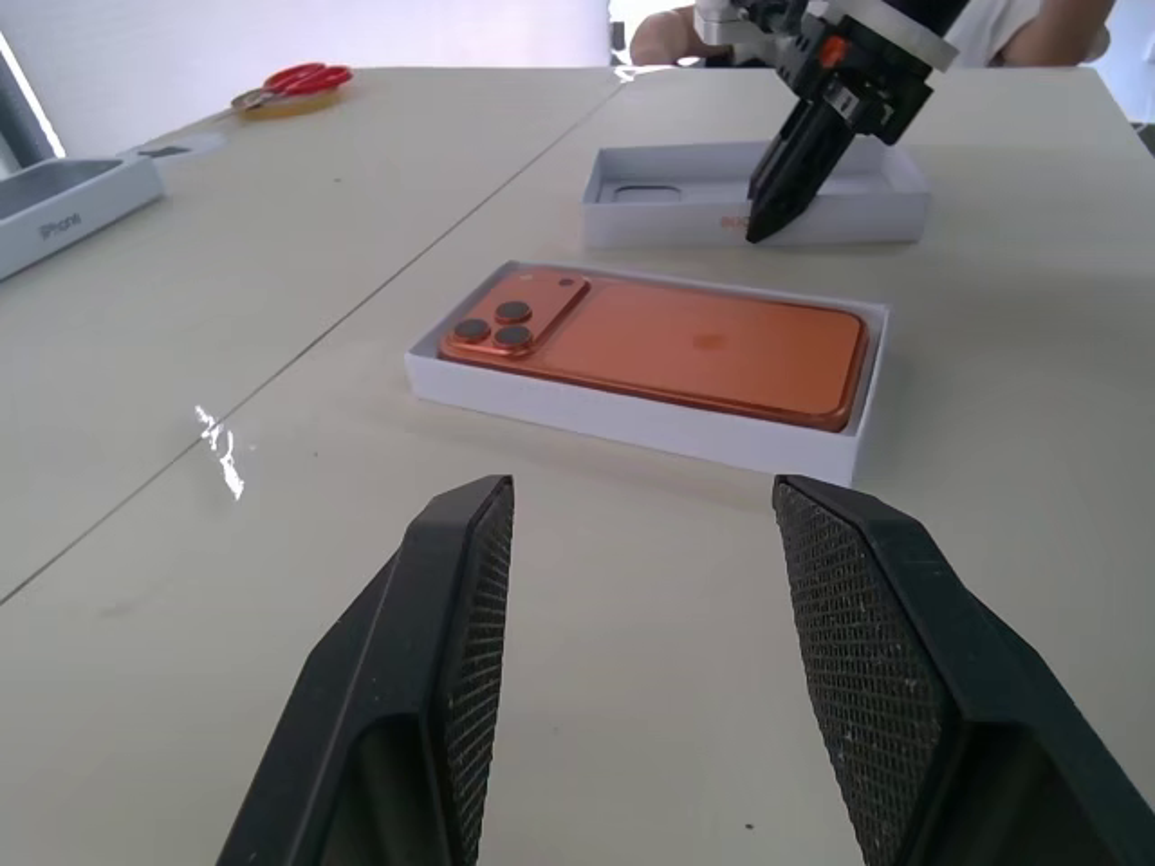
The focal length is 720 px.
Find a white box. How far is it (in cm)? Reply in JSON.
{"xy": [748, 442], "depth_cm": 23.8}
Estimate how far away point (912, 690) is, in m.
0.06
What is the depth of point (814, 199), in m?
0.36
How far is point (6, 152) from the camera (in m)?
0.78
